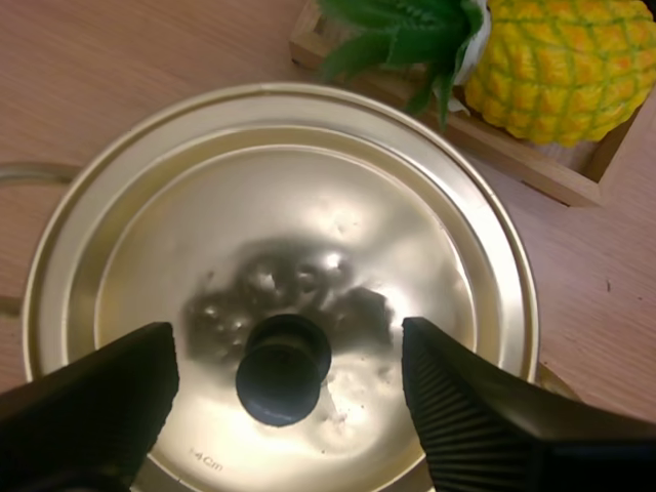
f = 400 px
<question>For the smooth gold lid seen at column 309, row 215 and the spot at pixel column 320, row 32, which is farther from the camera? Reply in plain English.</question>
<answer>the spot at pixel column 320, row 32</answer>
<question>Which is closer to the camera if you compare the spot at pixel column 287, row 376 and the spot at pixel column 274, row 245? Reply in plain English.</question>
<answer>The spot at pixel column 287, row 376 is closest.</answer>
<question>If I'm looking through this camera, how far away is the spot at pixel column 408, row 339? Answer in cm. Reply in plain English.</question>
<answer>Estimated at 11.7cm.</answer>
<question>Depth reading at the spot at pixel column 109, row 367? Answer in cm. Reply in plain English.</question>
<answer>Around 8.5cm.</answer>
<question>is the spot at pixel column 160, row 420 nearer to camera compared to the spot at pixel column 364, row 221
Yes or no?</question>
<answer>Yes.</answer>
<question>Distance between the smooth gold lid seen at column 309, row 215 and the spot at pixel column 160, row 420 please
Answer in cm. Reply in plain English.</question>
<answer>7.4cm or so.</answer>
